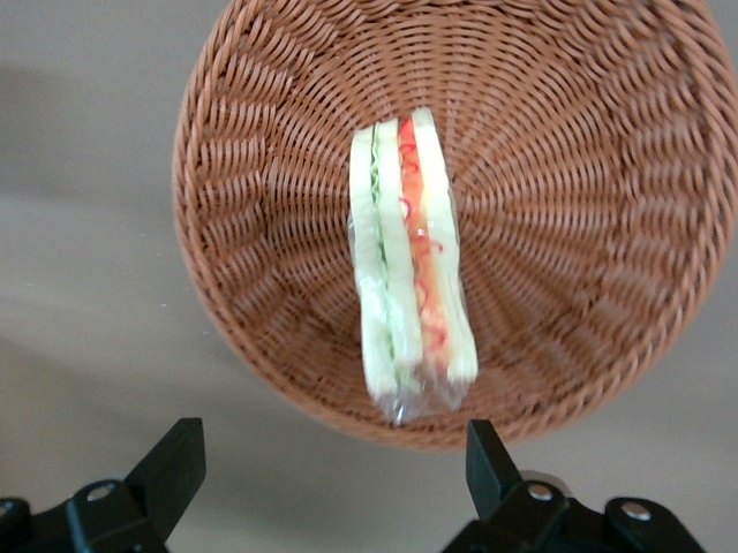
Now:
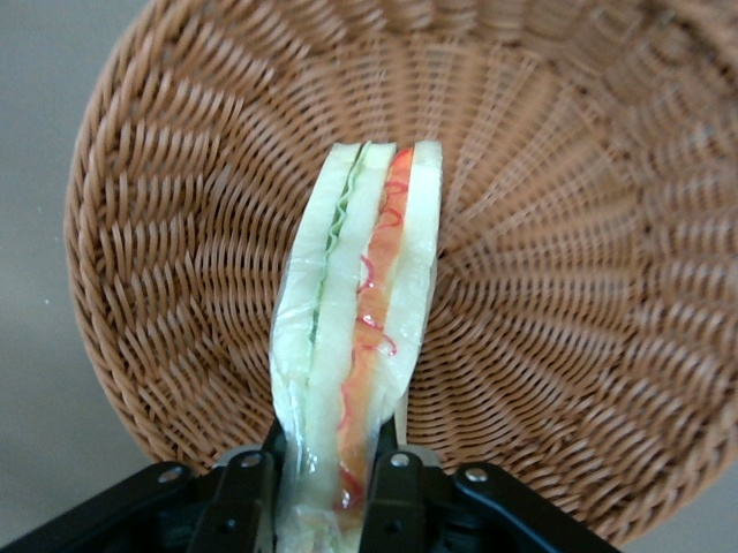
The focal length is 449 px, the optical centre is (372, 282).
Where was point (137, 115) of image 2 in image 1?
[209, 136]
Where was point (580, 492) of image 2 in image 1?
[611, 335]
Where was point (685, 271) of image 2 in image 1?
[646, 137]
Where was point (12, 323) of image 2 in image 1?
[143, 328]
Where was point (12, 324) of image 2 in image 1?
[143, 329]
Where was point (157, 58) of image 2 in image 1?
[214, 90]
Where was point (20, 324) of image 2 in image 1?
[149, 328]
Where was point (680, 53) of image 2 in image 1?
out of view
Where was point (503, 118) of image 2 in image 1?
[473, 61]
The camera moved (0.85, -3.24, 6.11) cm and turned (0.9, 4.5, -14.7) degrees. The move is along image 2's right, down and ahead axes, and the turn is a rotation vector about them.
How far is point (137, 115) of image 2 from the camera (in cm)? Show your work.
Match in image 1: (209, 136)
Lens distortion: small
Without the rotation = (209, 136) rotated by (-0.9, -4.5, 14.7) degrees = (212, 98)
Parallax in x = 212 − 137 = 75 px
Pixels from centre = 212 − 372 = -160 px
Depth = (focal length × move right − pixels from centre × move ahead) / parallax = (449 × 0.85 − (-160) × 6.11) / 75 = (381.65 − (-977.6)) / 75 = 1359.25 / 75 = 18.1 cm
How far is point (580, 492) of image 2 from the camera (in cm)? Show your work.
Match in image 1: (611, 335)
Lens distortion: small
Without the rotation = (611, 335) rotated by (-0.9, -4.5, 14.7) degrees = (547, 393)
Parallax in y = 393 − 492 = -99 px
Pixels from centre = 393 − 282 = 111 px
Depth = (focal length × move down − pixels from centre × move ahead) / parallax = (449 × (-3.24) − 111 × 6.11) / (-99) = (-1454.76 − 678.21) / (-99) = -2132.97 / (-99) = 21.5 cm
